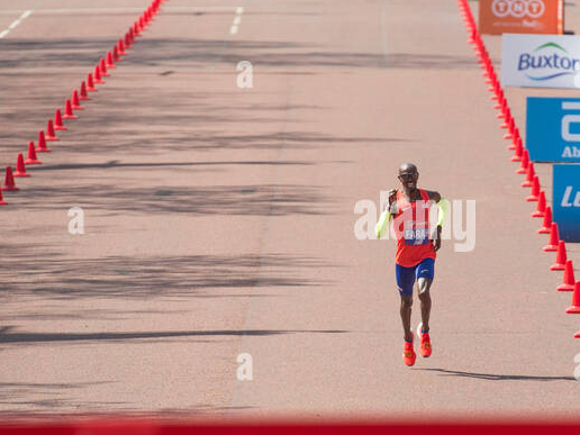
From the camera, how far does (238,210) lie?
2245 cm

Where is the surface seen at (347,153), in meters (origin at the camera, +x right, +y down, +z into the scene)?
(0.76, -0.84, 26.16)

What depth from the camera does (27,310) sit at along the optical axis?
1757cm

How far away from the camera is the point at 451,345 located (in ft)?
52.6

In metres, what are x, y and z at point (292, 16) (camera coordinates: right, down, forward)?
(0.07, -4.25, 42.16)

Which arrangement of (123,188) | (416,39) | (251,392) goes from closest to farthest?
1. (251,392)
2. (123,188)
3. (416,39)

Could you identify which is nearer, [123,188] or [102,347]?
[102,347]

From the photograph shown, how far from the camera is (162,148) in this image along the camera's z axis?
26870 mm

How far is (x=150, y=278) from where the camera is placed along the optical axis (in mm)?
18972

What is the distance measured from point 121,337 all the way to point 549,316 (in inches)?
145

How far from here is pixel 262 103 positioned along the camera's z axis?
3067 cm

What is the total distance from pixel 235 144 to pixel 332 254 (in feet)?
24.2

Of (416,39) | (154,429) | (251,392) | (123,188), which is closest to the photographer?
(154,429)

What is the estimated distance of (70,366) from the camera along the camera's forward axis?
1538 cm

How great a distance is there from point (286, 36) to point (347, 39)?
52.3 inches

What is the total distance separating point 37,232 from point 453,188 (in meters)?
5.15

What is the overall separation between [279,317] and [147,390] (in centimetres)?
277

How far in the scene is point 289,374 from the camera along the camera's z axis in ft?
49.3

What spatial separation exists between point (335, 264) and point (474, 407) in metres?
5.63

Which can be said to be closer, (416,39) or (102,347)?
(102,347)

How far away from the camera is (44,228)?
70.4ft

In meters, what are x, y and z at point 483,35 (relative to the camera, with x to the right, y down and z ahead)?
(3.78, -3.55, 38.58)

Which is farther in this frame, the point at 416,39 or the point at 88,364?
the point at 416,39
